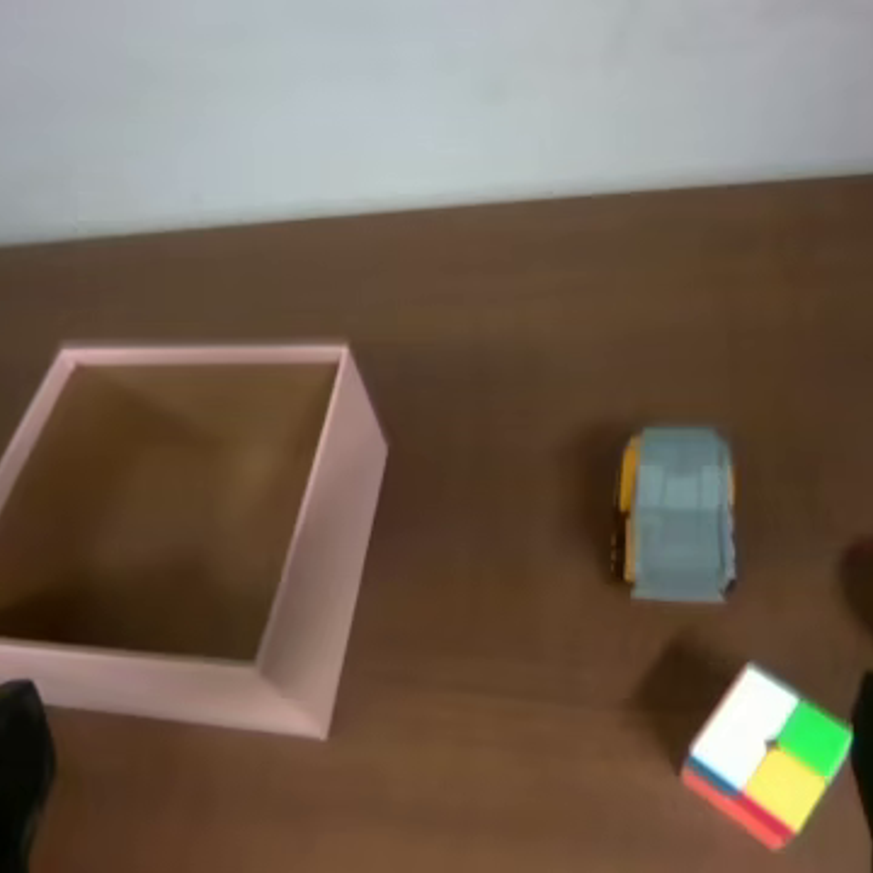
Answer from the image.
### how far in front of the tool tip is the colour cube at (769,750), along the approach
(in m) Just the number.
0.176

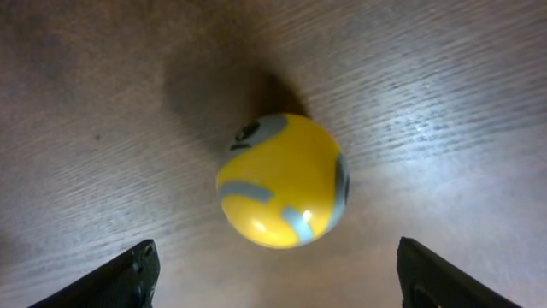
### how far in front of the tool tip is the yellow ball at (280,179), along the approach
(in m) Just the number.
0.014

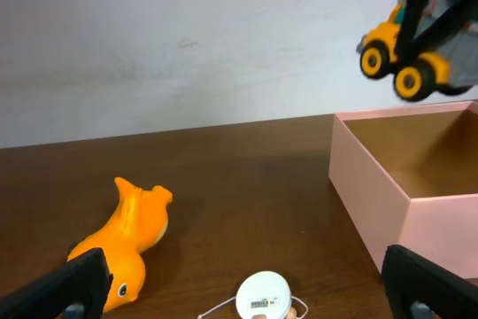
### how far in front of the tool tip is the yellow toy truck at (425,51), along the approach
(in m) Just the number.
0.158

